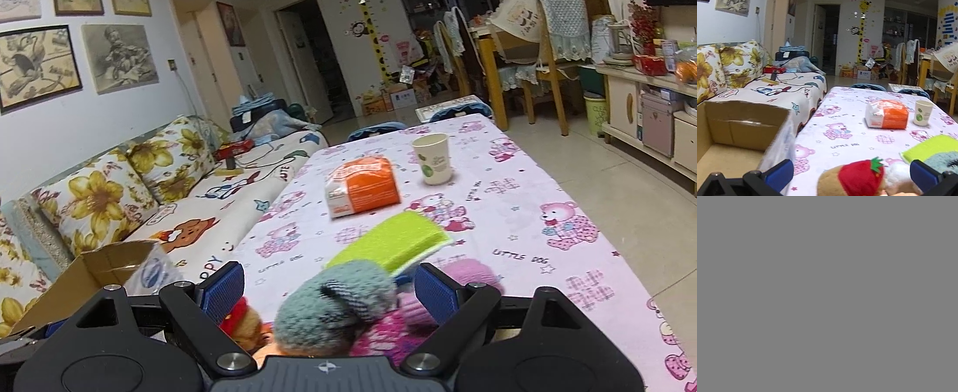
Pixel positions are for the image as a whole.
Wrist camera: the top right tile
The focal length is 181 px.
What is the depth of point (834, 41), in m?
4.31
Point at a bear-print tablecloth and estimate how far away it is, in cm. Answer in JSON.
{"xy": [844, 142], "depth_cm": 42.9}
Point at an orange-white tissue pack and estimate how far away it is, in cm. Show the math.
Position in the image: (887, 113)
Edges: (886, 128), (887, 99)
Size in the image = sqrt((887 - 886)^2 + (128 - 99)^2) = 29 px
Physical size ≈ 8.8 cm
Depth = focal length * physical size / size in the image = 181 * 8.8 / 29 = 54.9 cm
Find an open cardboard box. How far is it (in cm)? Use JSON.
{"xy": [726, 131], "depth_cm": 28.9}
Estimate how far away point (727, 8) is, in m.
1.07
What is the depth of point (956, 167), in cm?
19.4
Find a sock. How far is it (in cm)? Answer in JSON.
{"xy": [947, 159], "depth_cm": 21.1}
